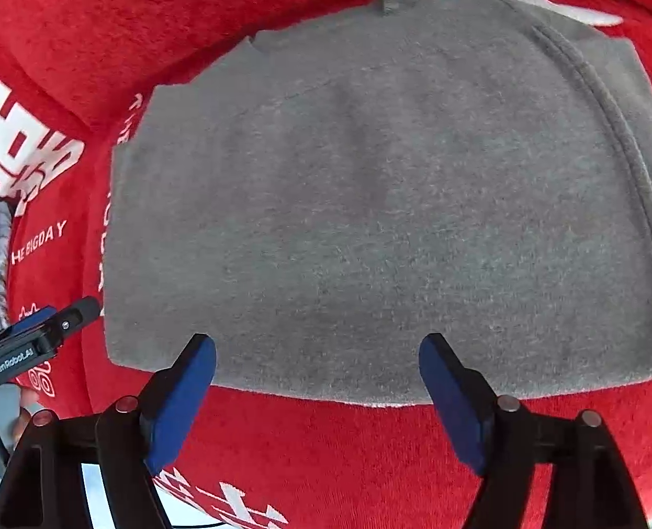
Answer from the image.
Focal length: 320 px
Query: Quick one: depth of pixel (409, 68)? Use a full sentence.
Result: The photo places pixel (409, 68) at a depth of 7 in.
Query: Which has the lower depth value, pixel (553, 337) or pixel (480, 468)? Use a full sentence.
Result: Of pixel (553, 337) and pixel (480, 468), the camera is closer to pixel (480, 468).
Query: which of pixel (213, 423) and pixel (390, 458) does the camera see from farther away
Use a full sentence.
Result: Between pixel (390, 458) and pixel (213, 423), the one that lies farther from the camera is pixel (213, 423).
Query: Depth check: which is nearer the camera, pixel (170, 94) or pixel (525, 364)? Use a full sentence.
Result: Of pixel (525, 364) and pixel (170, 94), the one nearer the lens is pixel (525, 364).
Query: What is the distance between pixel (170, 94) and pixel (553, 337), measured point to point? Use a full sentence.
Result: The segment joining pixel (170, 94) and pixel (553, 337) has a length of 14 in.
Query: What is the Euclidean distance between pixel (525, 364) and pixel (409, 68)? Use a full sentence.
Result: In the real scene, pixel (525, 364) and pixel (409, 68) are separated by 8 in, point to point.
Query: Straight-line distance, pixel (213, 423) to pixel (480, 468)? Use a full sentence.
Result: The 3D distance between pixel (213, 423) and pixel (480, 468) comes to 9 in.
